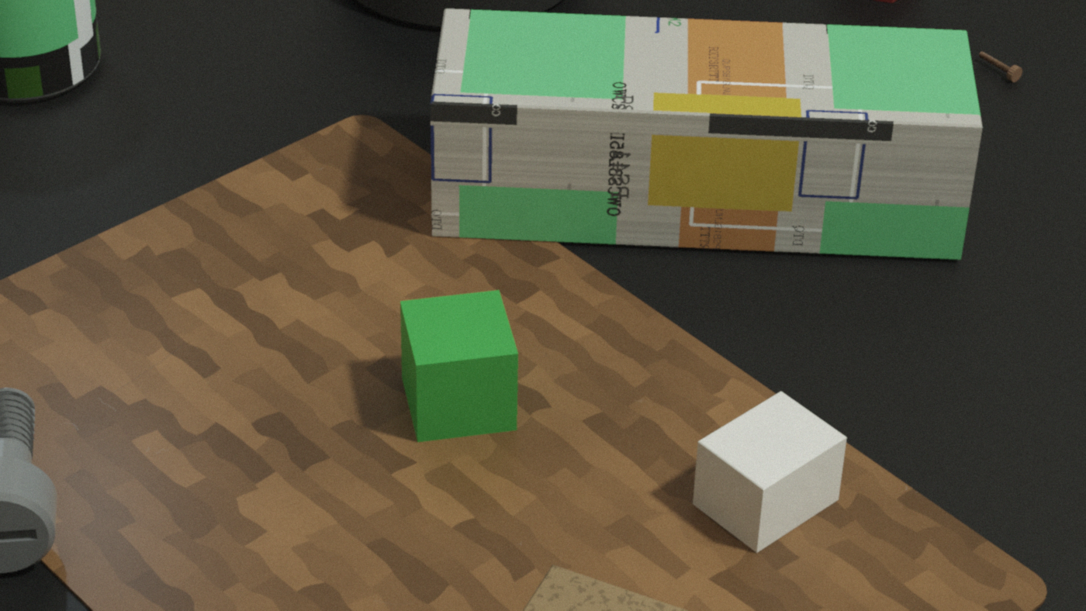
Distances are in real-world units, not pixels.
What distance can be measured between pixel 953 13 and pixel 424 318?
14.34 inches

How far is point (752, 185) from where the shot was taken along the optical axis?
95.3 centimetres

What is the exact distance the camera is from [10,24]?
3.342 feet

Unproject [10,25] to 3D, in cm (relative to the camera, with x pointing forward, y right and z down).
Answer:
(101.9, -22.5, -11.9)

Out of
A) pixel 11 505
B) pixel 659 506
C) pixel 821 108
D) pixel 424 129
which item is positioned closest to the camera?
pixel 11 505

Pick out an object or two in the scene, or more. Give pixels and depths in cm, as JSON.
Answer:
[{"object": "bolt", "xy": [1010, 71], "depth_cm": 107.2}, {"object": "box", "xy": [703, 133], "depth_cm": 93.9}]

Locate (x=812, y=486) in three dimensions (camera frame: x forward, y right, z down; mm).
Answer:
(844, 94, 63)

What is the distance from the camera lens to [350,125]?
103.7 cm

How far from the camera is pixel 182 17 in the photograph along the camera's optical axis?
110.4 cm

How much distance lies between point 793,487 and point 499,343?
0.389 ft

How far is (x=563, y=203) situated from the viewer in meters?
0.963

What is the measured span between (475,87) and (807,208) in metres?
0.140

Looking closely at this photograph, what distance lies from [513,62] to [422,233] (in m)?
0.080

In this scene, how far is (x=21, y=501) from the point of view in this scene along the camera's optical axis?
2.640 ft

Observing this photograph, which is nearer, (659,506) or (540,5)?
(659,506)

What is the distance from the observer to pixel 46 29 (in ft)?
3.365

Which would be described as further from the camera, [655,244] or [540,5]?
[540,5]

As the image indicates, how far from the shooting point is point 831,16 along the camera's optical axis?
1.116m
